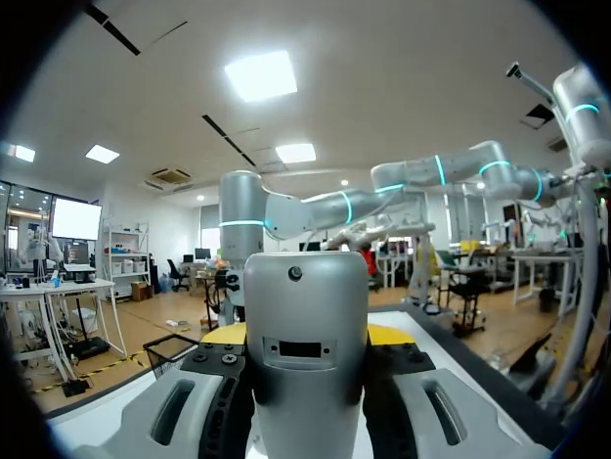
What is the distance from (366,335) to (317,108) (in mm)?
2593

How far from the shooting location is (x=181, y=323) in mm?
2338

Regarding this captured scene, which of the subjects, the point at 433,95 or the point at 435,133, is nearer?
the point at 433,95

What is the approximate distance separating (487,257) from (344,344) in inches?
139.58

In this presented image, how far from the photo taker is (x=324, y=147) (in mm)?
3213

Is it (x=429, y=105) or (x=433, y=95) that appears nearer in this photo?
(x=433, y=95)

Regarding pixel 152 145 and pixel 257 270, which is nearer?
pixel 257 270

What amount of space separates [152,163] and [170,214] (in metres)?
2.43

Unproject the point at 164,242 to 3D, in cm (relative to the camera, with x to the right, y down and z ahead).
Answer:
(-382.1, 31.2, 467.8)

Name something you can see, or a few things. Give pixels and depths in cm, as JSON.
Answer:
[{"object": "probe", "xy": [307, 289], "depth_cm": 7.8}]

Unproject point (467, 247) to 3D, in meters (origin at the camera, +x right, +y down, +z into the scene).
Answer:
(3.558, 0.357, 3.521)

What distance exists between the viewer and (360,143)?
3053 mm

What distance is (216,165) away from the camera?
3.57 metres

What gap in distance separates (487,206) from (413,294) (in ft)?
14.24

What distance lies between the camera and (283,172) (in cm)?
411.7

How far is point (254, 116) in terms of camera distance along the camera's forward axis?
7.412 ft

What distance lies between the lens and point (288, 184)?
4681 millimetres

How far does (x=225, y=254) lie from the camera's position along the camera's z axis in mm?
405
